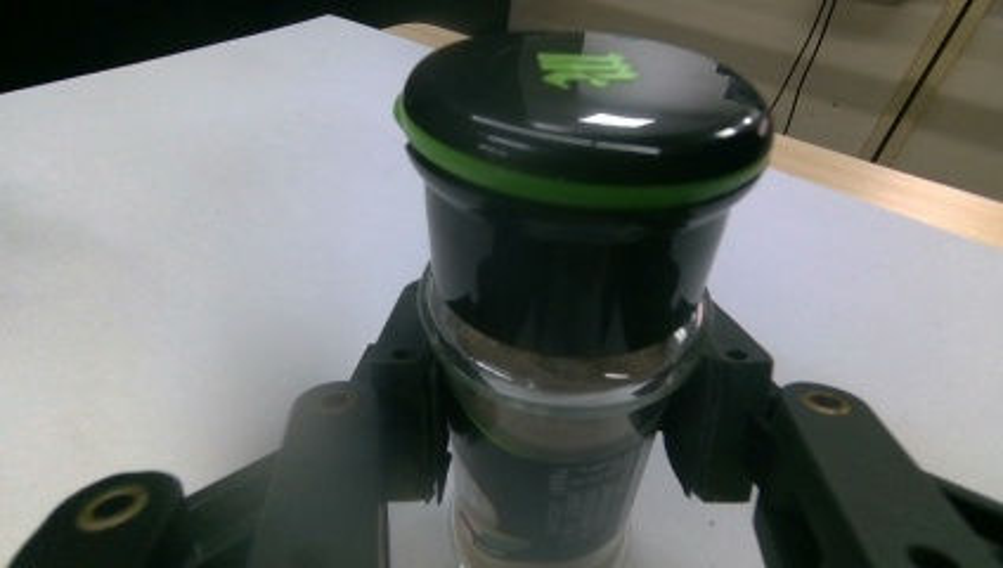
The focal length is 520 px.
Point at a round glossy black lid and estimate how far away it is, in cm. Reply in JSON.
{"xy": [580, 119], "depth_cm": 4.6}
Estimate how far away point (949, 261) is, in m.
0.23
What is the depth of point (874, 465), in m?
0.06
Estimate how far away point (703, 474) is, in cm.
7.6
